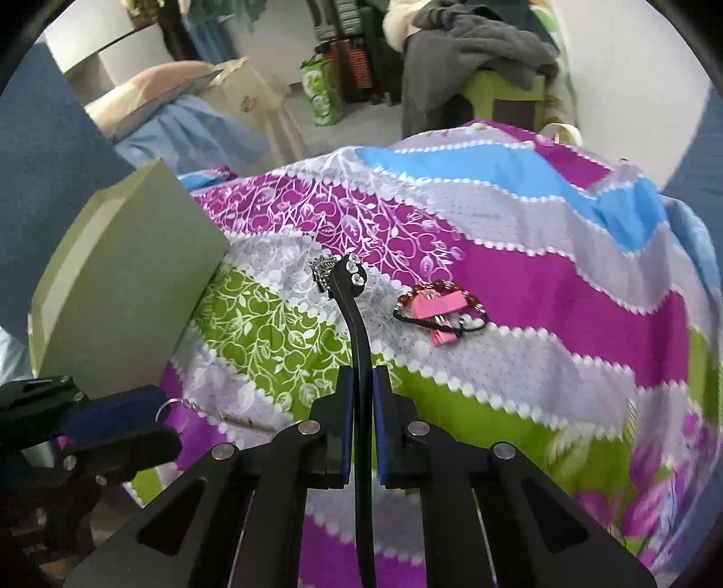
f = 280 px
From the lens, the surface at (300,295) is about 19.4 cm away.
Looking at the surface at (219,206) and the surface at (419,445), the camera sits closer to the surface at (419,445).
As the crow flies, the surface at (255,434) to the surface at (386,71) is 154.0 cm.
A straight line from the surface at (198,345) to the surface at (419,445) would be 17.5 cm long.
From where the picture was taken, the surface at (255,434) is about 15.0 cm away.
